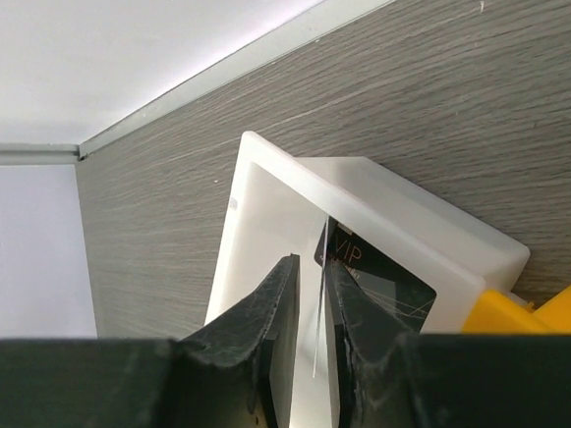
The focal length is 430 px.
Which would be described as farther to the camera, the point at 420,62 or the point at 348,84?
the point at 348,84

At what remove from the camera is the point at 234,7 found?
260 millimetres

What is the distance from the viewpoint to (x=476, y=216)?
190mm

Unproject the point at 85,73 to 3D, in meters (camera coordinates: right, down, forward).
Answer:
(-0.165, -0.116, 0.363)

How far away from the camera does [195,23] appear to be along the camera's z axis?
0.280 metres

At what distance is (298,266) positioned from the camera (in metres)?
0.155

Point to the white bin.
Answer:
(409,203)

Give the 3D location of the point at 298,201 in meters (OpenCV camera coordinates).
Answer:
(0.007, -0.006, 0.212)

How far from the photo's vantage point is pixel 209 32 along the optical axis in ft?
0.965

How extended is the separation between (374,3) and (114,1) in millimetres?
146

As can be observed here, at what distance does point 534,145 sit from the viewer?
168 millimetres

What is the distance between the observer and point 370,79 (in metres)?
0.229

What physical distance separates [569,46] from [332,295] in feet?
0.450

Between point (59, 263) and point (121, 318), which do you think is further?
point (59, 263)

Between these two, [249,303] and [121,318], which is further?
[121,318]

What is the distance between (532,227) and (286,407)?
12.9cm

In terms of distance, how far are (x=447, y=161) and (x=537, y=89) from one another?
0.159ft

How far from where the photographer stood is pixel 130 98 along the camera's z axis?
443 millimetres
